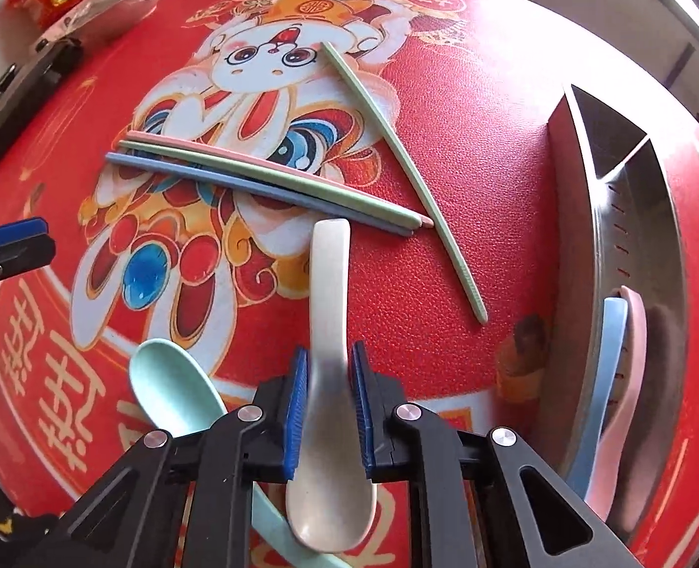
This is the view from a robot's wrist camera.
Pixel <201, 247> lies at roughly 147 millimeters from the camera.
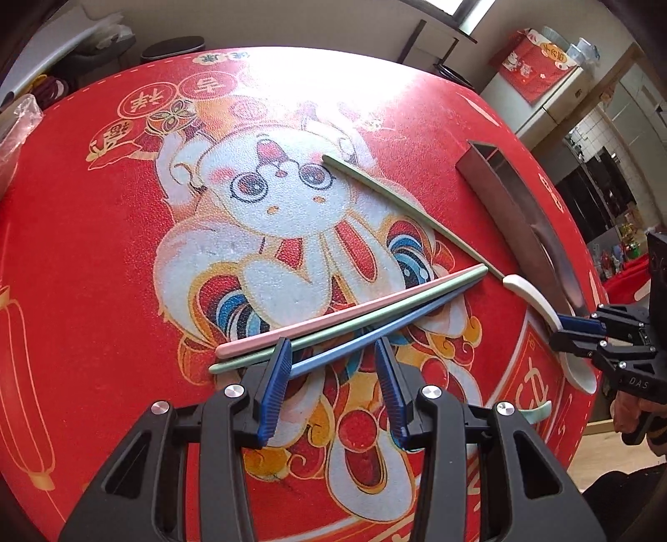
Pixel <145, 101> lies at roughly 171 millimeters from the camera.
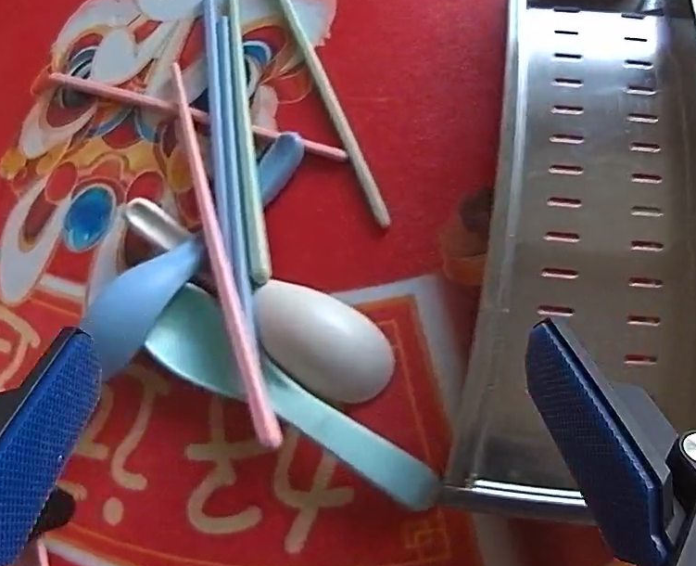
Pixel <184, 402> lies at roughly 243 millimeters from the camera.
